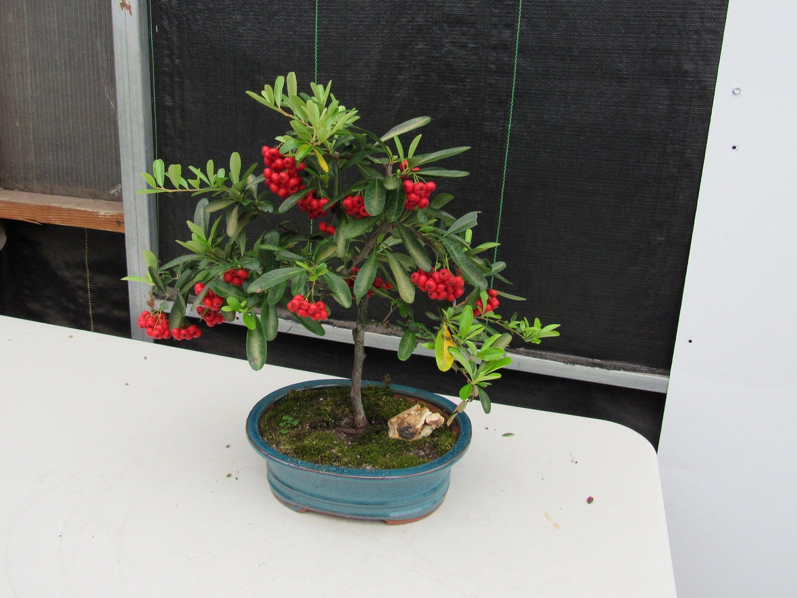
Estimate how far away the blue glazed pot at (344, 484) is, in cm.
82.3
